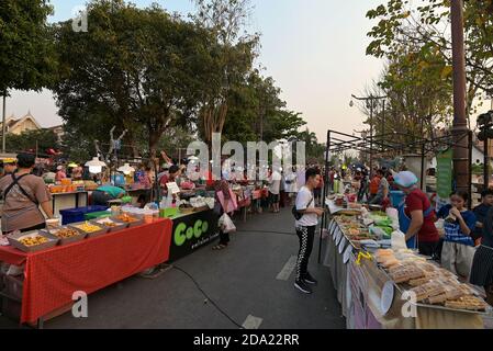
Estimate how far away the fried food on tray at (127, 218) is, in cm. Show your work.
Endpoints: (116, 216), (138, 220)
Physical span ≈ 34.4 cm
Span in pixels = √((138 - 116)² + (220 - 216)²) = 22 px
Focal length ≈ 300 px
Depth = focal length × physical span / span in pixels = 300 × 34.4 / 22 = 469.1 cm
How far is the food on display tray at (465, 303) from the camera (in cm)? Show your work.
Endpoints: (446, 301), (486, 305)
Physical span ≈ 27.1 cm
Span in pixels = √((486 - 446)² + (305 - 301)²) = 40 px
Depth = focal length × physical span / span in pixels = 300 × 27.1 / 40 = 203.2 cm
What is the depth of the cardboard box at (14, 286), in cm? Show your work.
Endpoints: (13, 276), (13, 298)
Physical span ≈ 24.3 cm
Span in pixels = 298 - 276 = 22 px
Depth = focal length × physical span / span in pixels = 300 × 24.3 / 22 = 331.4 cm
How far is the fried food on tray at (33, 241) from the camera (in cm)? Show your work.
Endpoints: (19, 243), (47, 237)
Physical span ≈ 31.4 cm
Span in pixels = √((47 - 19)² + (243 - 237)²) = 29 px
Depth = focal length × physical span / span in pixels = 300 × 31.4 / 29 = 324.8 cm
